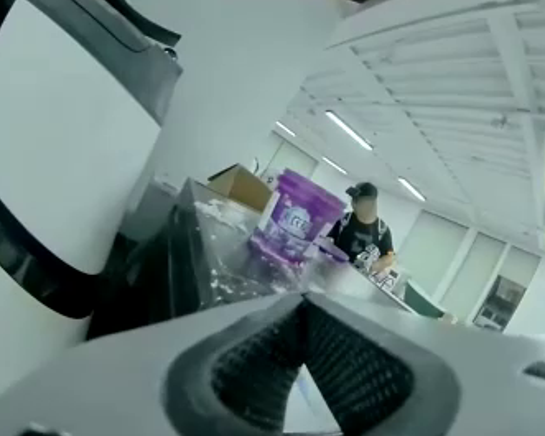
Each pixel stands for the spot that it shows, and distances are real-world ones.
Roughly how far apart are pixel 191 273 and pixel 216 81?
1411 millimetres

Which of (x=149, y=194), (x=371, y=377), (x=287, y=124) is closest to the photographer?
(x=371, y=377)

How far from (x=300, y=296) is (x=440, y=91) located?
281.9 cm

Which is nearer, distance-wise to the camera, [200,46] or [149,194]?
[149,194]

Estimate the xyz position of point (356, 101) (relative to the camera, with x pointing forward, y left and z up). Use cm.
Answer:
(315.7, -119.7, 166.4)

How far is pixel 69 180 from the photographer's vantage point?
0.277 metres

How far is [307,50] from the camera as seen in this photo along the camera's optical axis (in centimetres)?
149.8

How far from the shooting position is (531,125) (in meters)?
1.282

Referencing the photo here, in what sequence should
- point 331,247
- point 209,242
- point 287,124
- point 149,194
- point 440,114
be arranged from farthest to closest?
point 287,124 → point 440,114 → point 149,194 → point 331,247 → point 209,242

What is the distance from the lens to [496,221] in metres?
3.911

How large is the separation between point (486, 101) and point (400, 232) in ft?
13.751

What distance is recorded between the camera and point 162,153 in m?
1.454

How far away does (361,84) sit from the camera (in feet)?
8.789

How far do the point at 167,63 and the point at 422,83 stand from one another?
2.638 m

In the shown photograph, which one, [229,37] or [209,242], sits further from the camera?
[229,37]

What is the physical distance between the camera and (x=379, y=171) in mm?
4936

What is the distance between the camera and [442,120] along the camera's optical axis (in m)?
2.394

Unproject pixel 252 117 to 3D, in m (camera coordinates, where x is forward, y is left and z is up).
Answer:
(1.605, 0.146, 0.682)

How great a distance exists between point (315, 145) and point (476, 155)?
10.579 ft

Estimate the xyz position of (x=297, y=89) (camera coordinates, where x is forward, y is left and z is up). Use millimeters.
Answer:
(1630, -167, 927)

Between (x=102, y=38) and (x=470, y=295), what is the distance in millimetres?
6325

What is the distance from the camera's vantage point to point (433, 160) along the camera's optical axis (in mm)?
3390

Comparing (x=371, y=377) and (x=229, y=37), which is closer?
(x=371, y=377)
